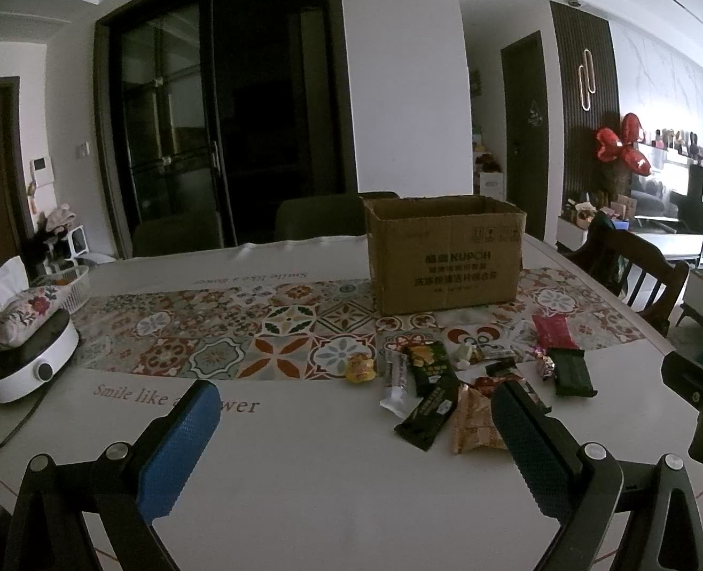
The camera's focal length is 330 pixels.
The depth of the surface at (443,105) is 1377mm.
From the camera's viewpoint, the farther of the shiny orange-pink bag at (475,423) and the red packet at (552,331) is the red packet.
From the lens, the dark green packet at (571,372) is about 308mm away.
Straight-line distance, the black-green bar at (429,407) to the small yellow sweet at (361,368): 93mm.
